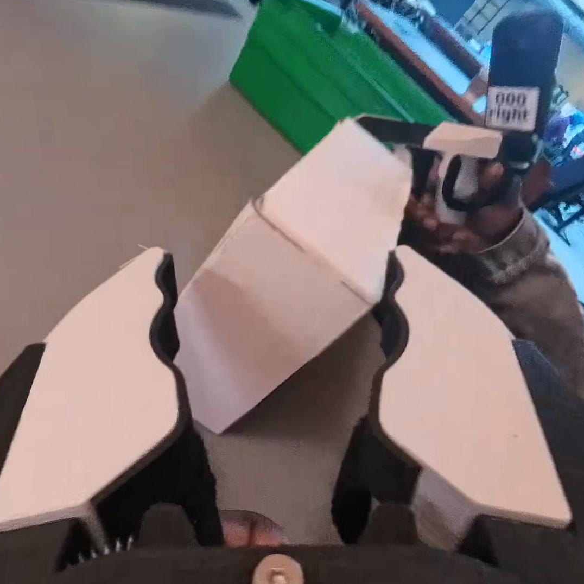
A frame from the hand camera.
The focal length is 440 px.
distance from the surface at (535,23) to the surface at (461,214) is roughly 13.8 centimeters
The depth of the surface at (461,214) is 33.3 centimeters.
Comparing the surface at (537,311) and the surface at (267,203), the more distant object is the surface at (537,311).
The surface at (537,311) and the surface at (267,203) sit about 34.6 centimeters from each other.
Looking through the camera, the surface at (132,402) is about 7.6 centimeters away.
